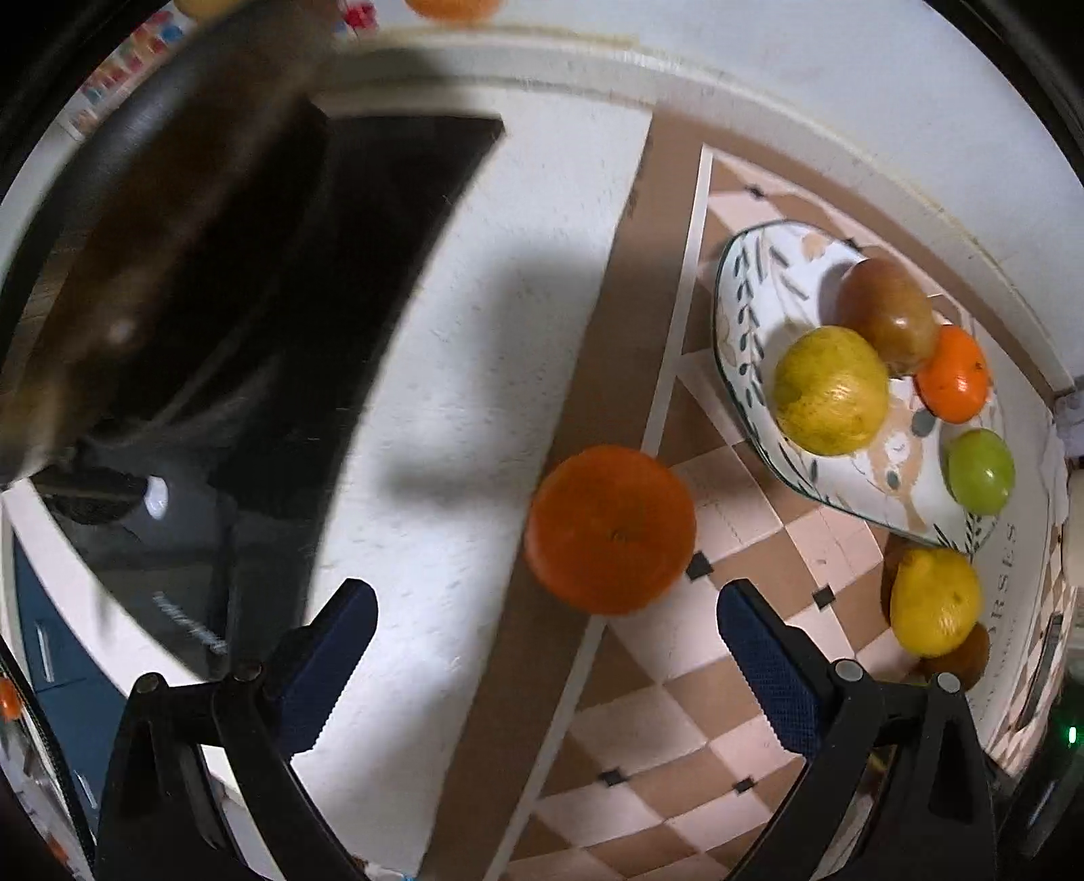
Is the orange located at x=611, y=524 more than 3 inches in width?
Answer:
Nope.
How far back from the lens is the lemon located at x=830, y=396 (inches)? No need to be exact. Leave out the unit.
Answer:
5
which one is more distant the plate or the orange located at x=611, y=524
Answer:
plate
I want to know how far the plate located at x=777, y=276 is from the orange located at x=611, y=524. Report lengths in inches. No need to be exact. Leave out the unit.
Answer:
7
